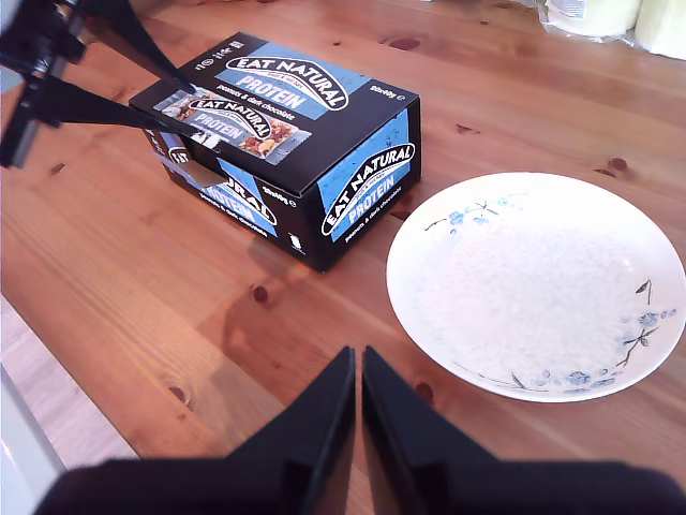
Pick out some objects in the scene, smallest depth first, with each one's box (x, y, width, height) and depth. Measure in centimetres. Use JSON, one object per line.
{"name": "white floral plate", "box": [387, 173, 299, 229], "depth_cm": 35.8}
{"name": "black protein bar box", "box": [130, 32, 291, 239], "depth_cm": 36.2}

